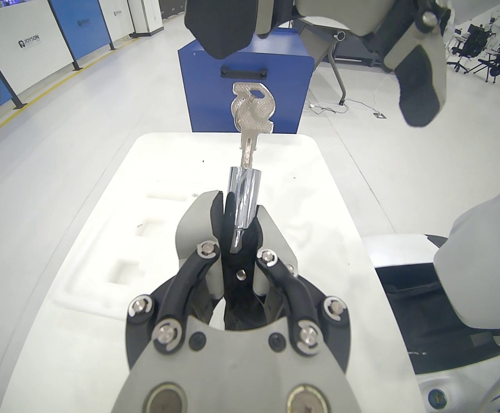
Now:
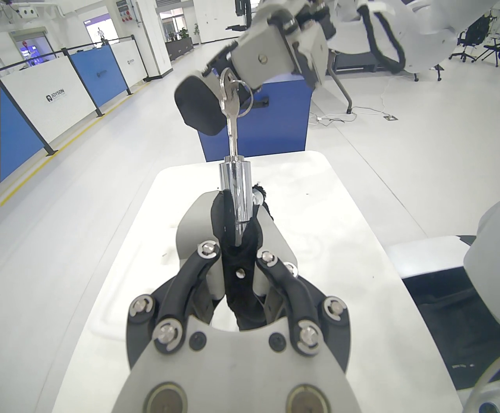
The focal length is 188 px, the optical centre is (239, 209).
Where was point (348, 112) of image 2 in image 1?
[341, 103]
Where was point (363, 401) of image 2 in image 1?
hidden
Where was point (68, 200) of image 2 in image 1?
[35, 160]
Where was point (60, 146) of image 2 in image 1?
[30, 99]
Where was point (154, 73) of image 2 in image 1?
[143, 30]
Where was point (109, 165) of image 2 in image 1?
[83, 126]
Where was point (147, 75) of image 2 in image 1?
[134, 30]
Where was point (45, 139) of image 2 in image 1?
[14, 89]
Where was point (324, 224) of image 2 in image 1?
[309, 209]
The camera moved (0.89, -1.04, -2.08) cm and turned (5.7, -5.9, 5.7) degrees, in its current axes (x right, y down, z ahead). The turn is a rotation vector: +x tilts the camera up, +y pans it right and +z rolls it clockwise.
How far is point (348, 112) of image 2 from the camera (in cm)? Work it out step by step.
Same point in image 1: (341, 103)
Lens distortion: small
Without the rotation = (341, 103) rotated by (-5.7, 5.9, -5.7) degrees = (351, 111)
Parallax in x = 351 - 348 = 3 px, too small to triangulate
Estimated depth ≈ 221.8 cm
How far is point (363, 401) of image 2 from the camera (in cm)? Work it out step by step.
Same point in image 1: hidden, so can't triangulate
Estimated depth ≈ 21.9 cm
